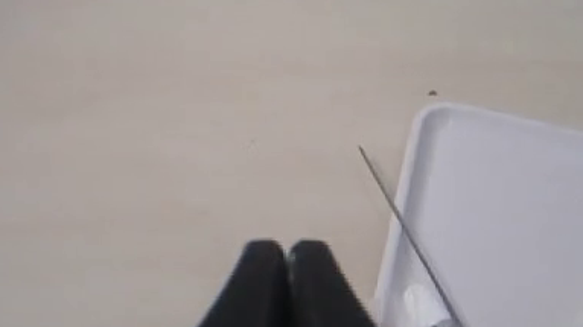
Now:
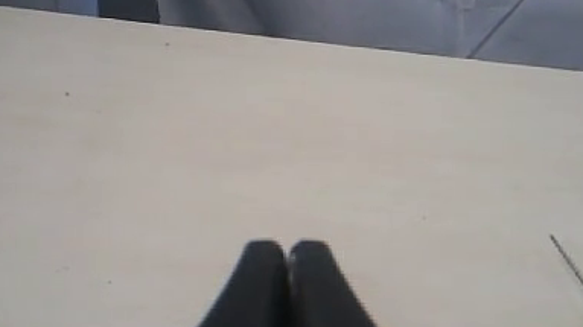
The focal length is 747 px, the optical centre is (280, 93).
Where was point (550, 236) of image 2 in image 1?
[358, 147]
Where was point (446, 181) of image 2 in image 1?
[271, 99]
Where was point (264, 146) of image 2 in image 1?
[96, 83]
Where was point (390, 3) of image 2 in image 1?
out of view
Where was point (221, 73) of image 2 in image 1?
[48, 1]
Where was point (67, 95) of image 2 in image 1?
out of view
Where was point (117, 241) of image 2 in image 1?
out of view
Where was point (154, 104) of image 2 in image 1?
out of view
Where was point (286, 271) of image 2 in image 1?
on the gripper
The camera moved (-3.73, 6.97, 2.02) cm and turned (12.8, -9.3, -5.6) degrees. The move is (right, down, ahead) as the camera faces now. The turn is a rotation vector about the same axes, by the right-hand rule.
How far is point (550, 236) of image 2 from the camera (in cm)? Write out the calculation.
Match in image 1: (358, 147)
Lens distortion: small
Without the rotation = (358, 147) rotated by (-12.8, 9.3, 5.6) degrees = (476, 339)
Shift in y = 339 − 236 = 103 px
Pixels from centre = 339 − 93 = 246 px
Depth = (focal length × move down − pixels from centre × move ahead) / shift = (747 × 6.97 − 246 × 2.02) / 103 = (5206.59 − 496.92) / 103 = 4709.67 / 103 = 45.7 cm
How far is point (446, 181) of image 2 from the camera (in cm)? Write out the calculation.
Match in image 1: (271, 99)
Lens distortion: small
Without the rotation = (271, 99) rotated by (-12.8, 9.3, 5.6) degrees = (386, 275)
Shift in y = 275 − 181 = 94 px
Pixels from centre = 275 − 93 = 182 px
Depth = (focal length × move down − pixels from centre × move ahead) / shift = (747 × 6.97 − 182 × 2.02) / 94 = (5206.59 − 367.64) / 94 = 4838.95 / 94 = 51.5 cm
